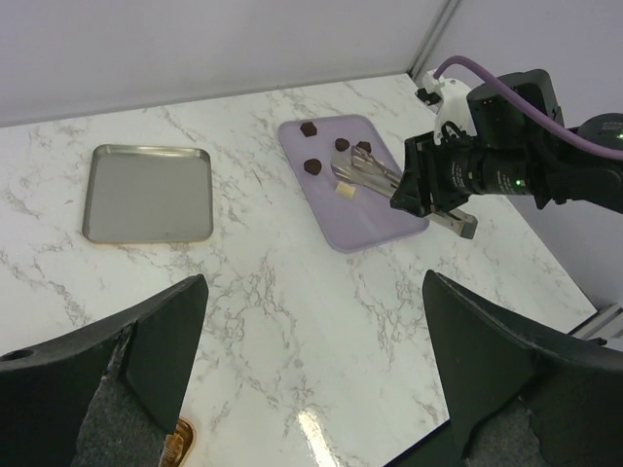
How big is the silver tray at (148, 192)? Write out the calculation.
True span ≈ 18.8 cm
Edges: (87, 194), (211, 194)
Apparent span = 211 - 87 = 124 px
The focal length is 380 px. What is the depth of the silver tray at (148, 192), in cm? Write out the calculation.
Depth = focal length · true span / apparent span = 380 · 18.8 / 124 = 57.6 cm
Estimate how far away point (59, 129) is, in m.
0.629
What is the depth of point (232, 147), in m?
0.708
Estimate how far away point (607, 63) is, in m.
0.664
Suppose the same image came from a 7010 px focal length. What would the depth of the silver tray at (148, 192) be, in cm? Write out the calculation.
Depth = focal length · true span / apparent span = 7010 · 18.8 / 124 = 1062.8 cm
